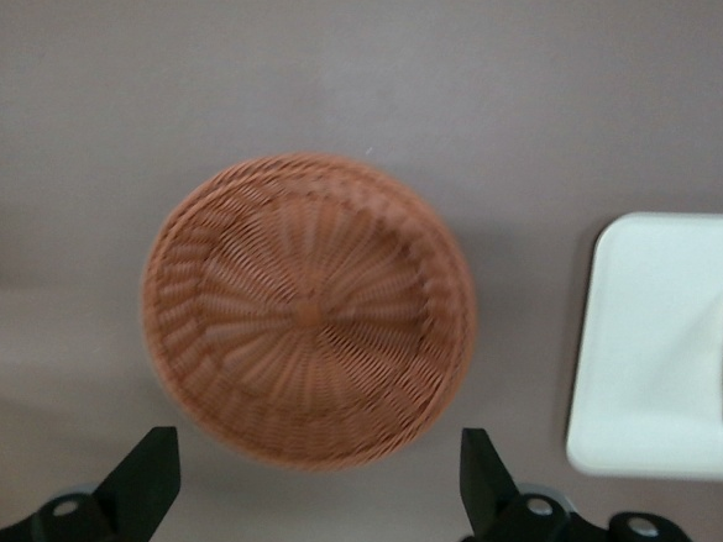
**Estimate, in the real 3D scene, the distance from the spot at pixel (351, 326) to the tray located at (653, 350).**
about 29.4 centimetres

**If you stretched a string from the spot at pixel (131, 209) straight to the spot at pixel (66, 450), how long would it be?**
about 28.8 centimetres

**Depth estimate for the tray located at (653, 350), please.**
about 46.2 centimetres

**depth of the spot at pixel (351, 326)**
about 46.0 centimetres

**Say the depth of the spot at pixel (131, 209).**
about 45.6 centimetres

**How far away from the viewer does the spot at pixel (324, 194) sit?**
about 42.2 centimetres

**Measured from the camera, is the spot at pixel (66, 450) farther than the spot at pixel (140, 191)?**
yes

